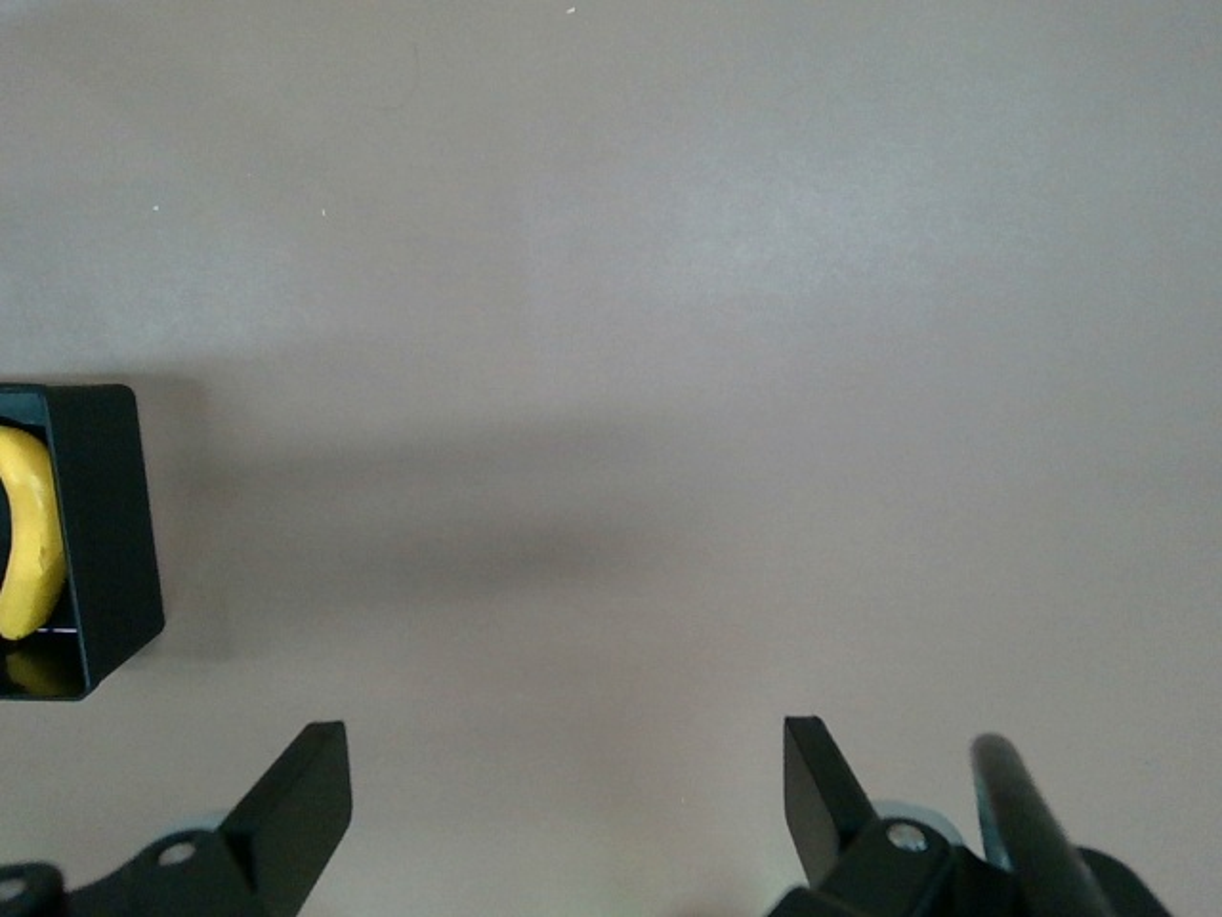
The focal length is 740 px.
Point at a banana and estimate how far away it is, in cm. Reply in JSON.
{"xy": [35, 572], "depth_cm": 56.8}
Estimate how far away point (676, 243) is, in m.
0.560
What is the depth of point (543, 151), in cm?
55.4
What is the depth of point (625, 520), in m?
0.605
